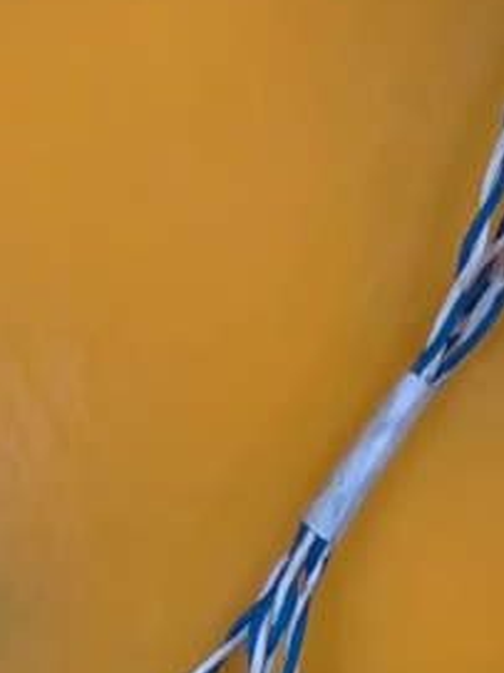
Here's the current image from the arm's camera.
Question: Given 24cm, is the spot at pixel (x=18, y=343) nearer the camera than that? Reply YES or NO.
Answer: YES

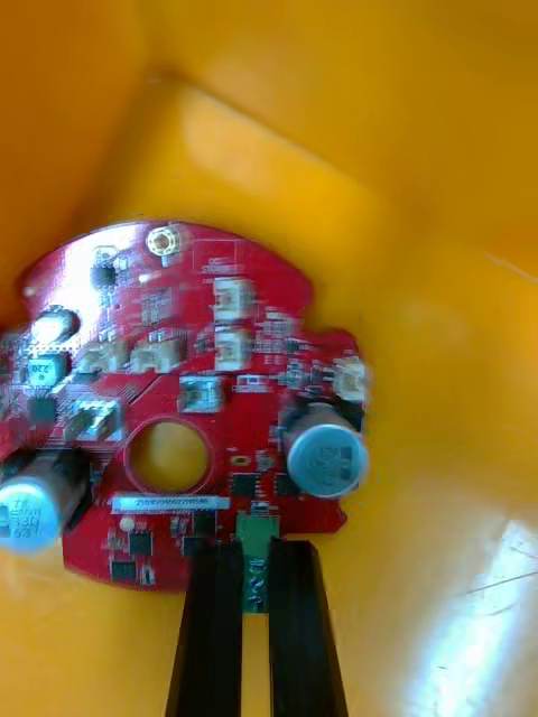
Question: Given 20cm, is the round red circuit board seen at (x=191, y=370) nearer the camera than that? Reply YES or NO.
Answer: YES

